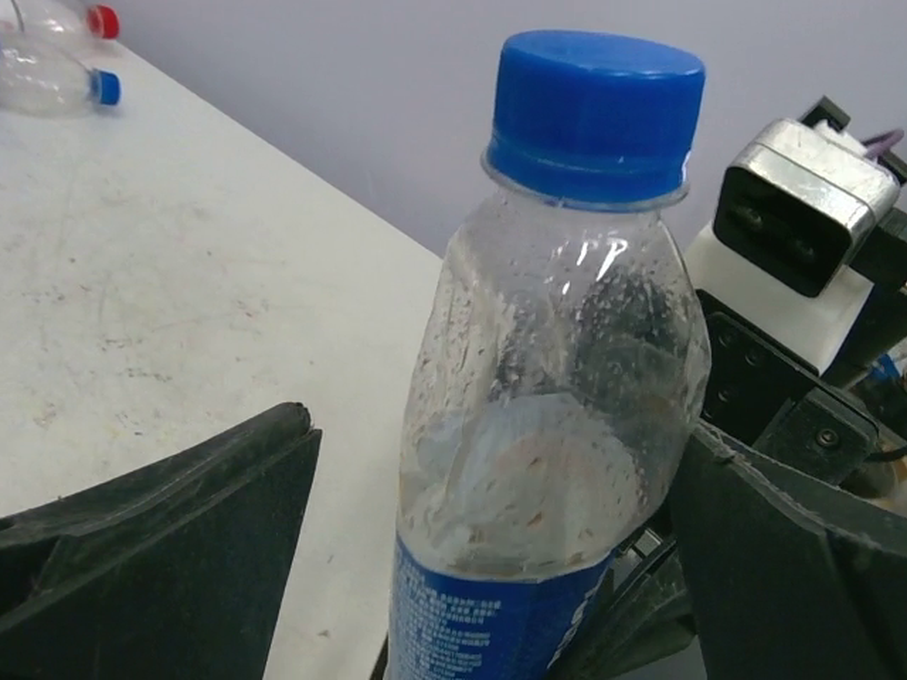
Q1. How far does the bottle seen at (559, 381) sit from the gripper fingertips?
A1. 54 millimetres, roughly.

